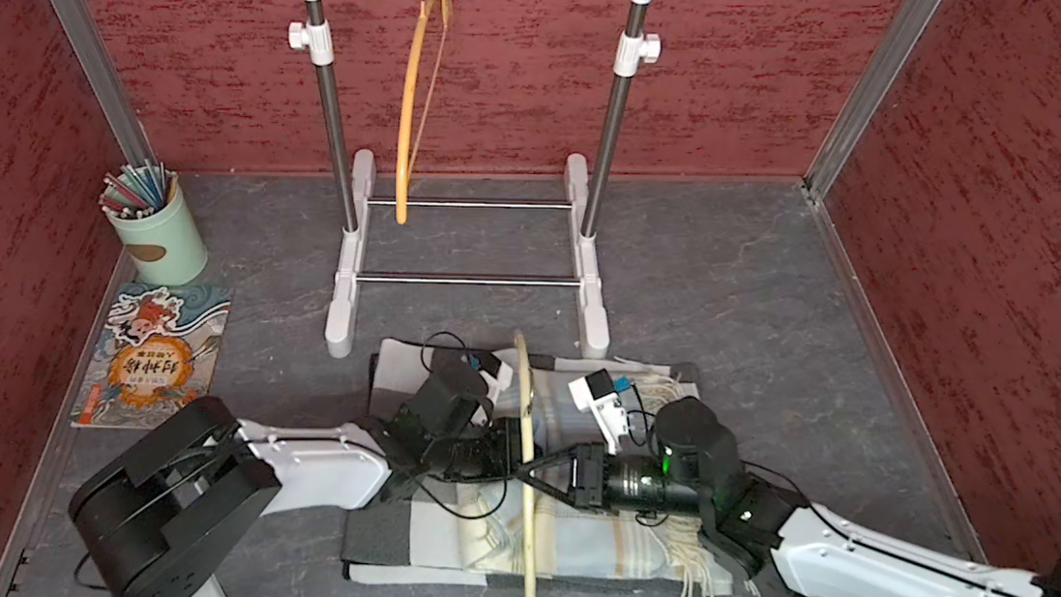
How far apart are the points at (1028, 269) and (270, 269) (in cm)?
100.4
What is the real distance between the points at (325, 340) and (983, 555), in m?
0.893
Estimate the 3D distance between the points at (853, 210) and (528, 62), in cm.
61.3
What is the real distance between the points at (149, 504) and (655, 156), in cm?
102.8
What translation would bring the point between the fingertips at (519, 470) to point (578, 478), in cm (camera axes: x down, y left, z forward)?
-0.9, -5.6, -5.2
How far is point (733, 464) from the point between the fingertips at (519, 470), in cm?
22.9
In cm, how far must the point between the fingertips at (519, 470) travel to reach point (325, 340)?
34.8
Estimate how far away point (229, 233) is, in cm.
115.4
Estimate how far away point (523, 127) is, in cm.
119.3
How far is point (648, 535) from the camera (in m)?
0.824
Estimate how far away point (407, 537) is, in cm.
84.1
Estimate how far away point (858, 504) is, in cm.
88.0
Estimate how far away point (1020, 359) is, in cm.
83.0
